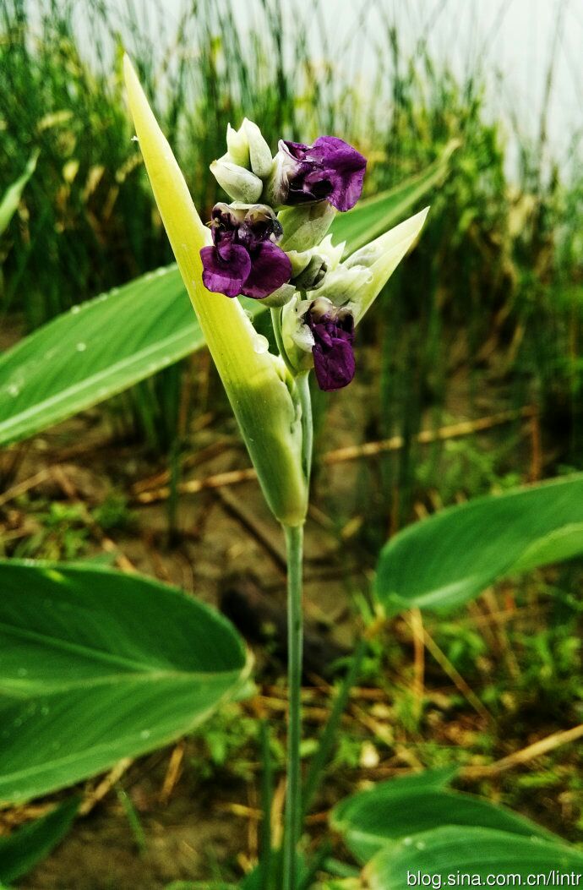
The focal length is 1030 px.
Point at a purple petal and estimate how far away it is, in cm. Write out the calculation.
Position in the image: (324, 171)
Edge pixels: (285, 166), (362, 180)
Size in pixels = sqrt((362 - 285)^2 + (180 - 166)^2) = 78 px
Real size ≈ 1.6 cm
Distance from the camera = focal length * real size / size in pixels = 1030 * 1.6 / 78 = 21.1 cm
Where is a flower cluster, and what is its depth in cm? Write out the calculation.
Position in the image: (294, 244)
Edge pixels: (246, 118), (336, 388)
Size in pixels = sqrt((336 - 246)^2 + (388 - 118)^2) = 285 px
Real size ≈ 5.8 cm
Distance from the camera = focal length * real size / size in pixels = 1030 * 5.8 / 285 = 21.0 cm
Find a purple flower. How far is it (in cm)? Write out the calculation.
Position in the image: (245, 252)
Edge pixels: (239, 205), (249, 296)
Size in pixels = sqrt((249 - 239)^2 + (296 - 205)^2) = 92 px
Real size ≈ 1.8 cm
Distance from the camera = focal length * real size / size in pixels = 1030 * 1.8 / 92 = 20.2 cm
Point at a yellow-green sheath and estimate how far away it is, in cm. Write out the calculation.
Position in the image: (228, 332)
Edge pixels: (125, 62), (302, 521)
Size in pixels = sqrt((302 - 125)^2 + (521 - 62)^2) = 492 px
Real size ≈ 10.9 cm
Distance from the camera = focal length * real size / size in pixels = 1030 * 10.9 / 492 = 22.8 cm
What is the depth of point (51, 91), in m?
0.54
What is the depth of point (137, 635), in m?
0.34
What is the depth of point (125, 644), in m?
0.34
